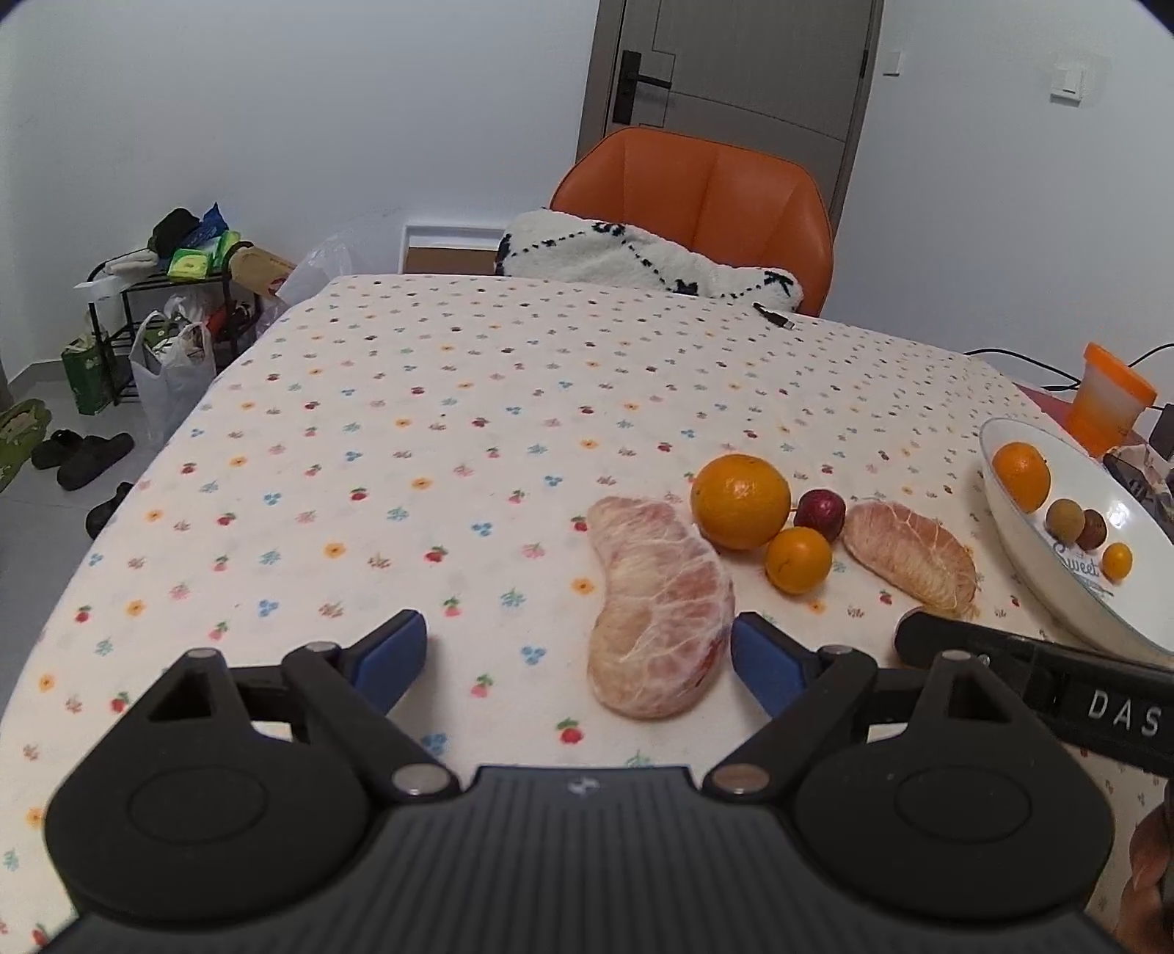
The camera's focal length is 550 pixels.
<question>Could you tell me whether the peeled pomelo segment @ (657, 608) would fit into a gap 8 centimetres wide? (yes/no)</question>
<answer>Yes</answer>
